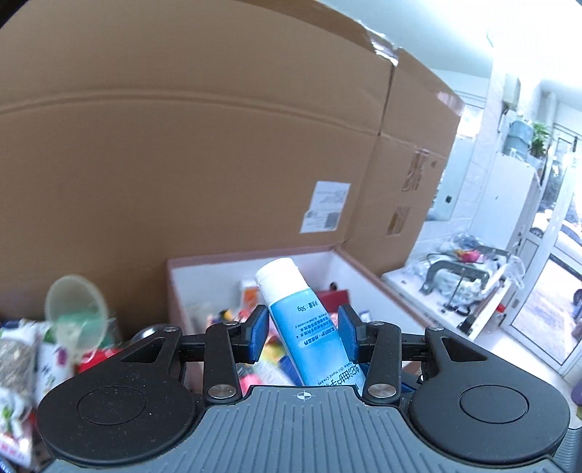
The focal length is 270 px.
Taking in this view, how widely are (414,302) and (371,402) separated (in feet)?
2.10

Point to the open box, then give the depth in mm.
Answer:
(251, 256), 415 mm

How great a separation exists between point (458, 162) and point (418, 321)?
26.18 inches

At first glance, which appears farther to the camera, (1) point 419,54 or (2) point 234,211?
(1) point 419,54

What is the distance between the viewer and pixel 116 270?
0.30 metres

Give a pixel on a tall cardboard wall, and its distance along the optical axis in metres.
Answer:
[182, 145], 0.273 metres

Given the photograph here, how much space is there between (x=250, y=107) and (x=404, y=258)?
0.61 m

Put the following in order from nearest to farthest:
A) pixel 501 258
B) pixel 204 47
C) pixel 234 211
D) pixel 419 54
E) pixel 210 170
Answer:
pixel 204 47
pixel 210 170
pixel 234 211
pixel 501 258
pixel 419 54

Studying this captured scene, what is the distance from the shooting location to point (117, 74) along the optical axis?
18.8 centimetres

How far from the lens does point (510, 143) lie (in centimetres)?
93.4

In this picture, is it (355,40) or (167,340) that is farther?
(355,40)

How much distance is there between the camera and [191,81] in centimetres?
23.9

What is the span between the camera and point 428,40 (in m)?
1.48

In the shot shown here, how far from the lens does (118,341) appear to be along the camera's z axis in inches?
11.74

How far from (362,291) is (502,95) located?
41.13 inches

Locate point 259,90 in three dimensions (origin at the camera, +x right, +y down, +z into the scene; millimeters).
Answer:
(-51, -189, 288)

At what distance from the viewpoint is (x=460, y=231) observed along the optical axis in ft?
3.32

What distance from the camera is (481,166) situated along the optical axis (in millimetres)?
870

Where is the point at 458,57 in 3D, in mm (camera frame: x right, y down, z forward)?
(1290, -1567, 1554)

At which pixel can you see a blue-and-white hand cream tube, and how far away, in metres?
[291,302], 0.145 metres

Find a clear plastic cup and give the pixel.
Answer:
(76, 309)
